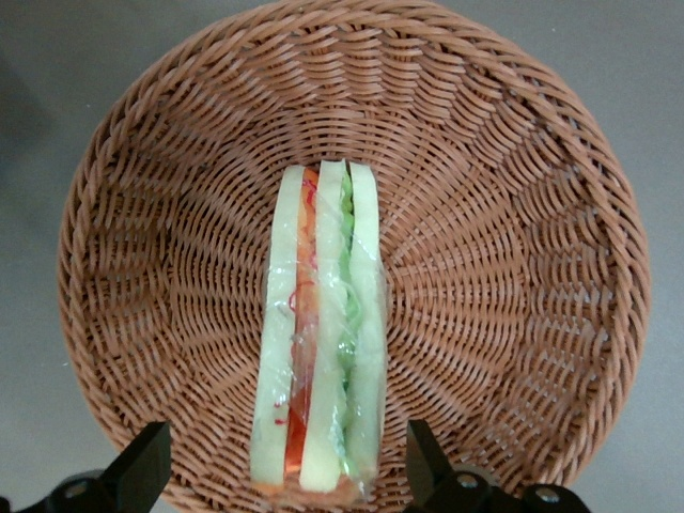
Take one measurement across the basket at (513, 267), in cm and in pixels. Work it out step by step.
Real size ≈ 28.7 cm
Edge pixels: (59, 256), (648, 256)
Apparent size = 648 − 59 = 589 px
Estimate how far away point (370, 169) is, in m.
0.214
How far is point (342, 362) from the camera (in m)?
0.156
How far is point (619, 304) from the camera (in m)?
0.189
